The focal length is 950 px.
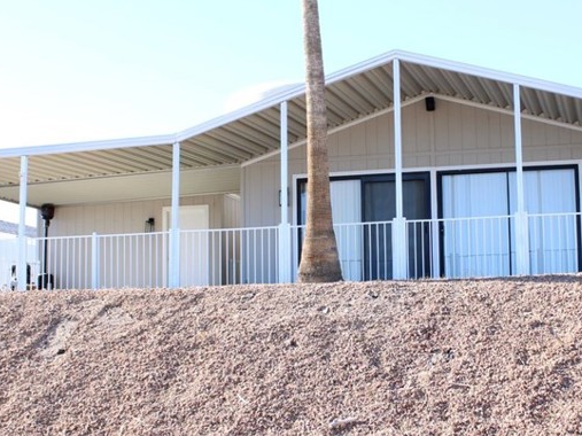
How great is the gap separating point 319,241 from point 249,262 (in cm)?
488

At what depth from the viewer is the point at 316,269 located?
466 inches

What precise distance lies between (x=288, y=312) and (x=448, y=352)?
2174 mm

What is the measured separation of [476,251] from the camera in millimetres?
14609

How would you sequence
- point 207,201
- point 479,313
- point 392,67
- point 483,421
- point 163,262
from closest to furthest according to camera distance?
1. point 483,421
2. point 479,313
3. point 392,67
4. point 163,262
5. point 207,201

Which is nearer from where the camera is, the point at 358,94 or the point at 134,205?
the point at 358,94

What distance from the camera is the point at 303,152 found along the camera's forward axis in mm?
16141

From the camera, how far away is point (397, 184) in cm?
1303

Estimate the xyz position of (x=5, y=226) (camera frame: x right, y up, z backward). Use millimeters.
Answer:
(-9293, -283, -31287)

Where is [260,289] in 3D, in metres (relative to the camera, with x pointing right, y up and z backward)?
(-0.37, -0.87, -11.51)

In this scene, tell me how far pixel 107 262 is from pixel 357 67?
24.5ft

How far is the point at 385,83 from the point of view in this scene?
14.6 m

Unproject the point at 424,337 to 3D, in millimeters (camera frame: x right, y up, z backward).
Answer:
(1348, -1213, -9518)

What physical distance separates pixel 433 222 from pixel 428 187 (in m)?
2.20

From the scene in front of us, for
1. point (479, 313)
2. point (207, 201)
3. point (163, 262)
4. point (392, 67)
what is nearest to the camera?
point (479, 313)

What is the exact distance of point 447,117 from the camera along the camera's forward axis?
1543 cm

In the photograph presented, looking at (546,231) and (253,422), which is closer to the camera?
(253,422)

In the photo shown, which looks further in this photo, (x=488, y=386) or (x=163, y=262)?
(x=163, y=262)

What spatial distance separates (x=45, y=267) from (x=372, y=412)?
13.6 meters

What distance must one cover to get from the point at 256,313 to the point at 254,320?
204 mm

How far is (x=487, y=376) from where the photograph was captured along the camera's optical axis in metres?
8.54

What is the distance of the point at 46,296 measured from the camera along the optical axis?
1242cm

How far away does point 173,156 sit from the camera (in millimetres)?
14830
